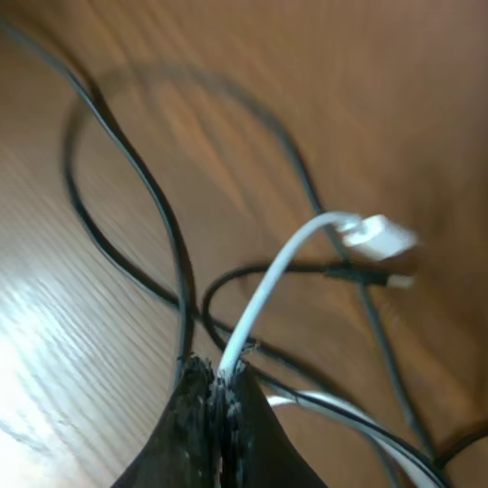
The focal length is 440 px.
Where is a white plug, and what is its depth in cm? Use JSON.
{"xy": [376, 236], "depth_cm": 25.4}
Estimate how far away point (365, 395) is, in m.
0.248
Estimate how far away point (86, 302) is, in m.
0.259
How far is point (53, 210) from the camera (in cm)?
26.3
